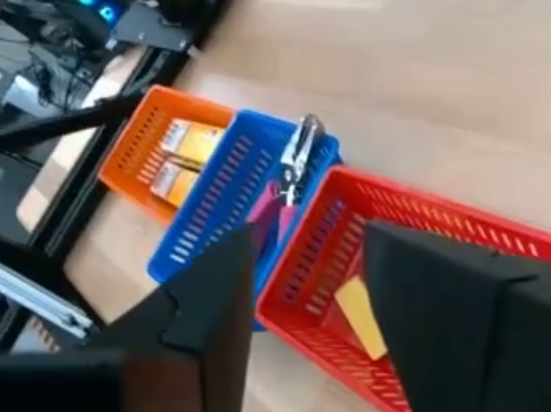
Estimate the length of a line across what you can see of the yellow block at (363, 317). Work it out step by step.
True size ≈ 5.1 cm
Edges: (346, 283), (381, 354)
Size in pixels = √((381 - 346)² + (354 - 283)²) = 79 px
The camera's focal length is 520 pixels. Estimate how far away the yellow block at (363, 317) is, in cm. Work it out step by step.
Depth = focal length · true size / size in pixels = 520 · 5.1 / 79 = 33.6 cm
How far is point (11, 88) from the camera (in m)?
2.839
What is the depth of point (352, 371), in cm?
28.4
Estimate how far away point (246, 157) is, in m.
0.435
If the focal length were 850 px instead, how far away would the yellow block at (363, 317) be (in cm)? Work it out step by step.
Depth = focal length · true size / size in pixels = 850 · 5.1 / 79 = 54.9 cm
